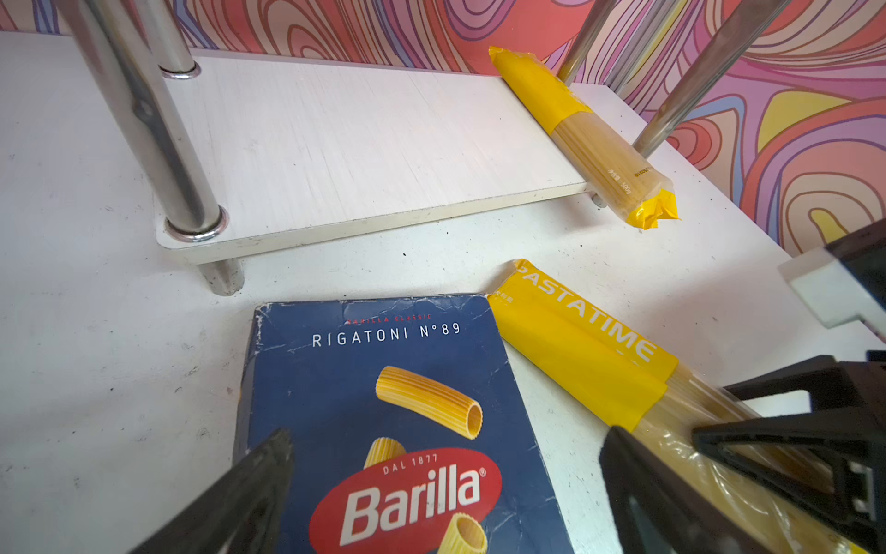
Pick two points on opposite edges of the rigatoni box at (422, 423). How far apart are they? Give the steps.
True size ≈ 14.6 cm
Endpoints: (237, 425), (529, 423)
Apparent size = √((529 - 237)² + (425 - 423)²) = 292 px
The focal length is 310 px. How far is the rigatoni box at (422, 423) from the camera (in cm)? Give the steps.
Depth = focal length × true size / apparent size = 310 × 14.6 / 292 = 15.5 cm
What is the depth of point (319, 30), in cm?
45.5
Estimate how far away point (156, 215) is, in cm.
18.1
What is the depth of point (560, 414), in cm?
25.8
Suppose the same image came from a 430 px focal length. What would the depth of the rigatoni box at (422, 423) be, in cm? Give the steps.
Depth = focal length × true size / apparent size = 430 × 14.6 / 292 = 21.5 cm
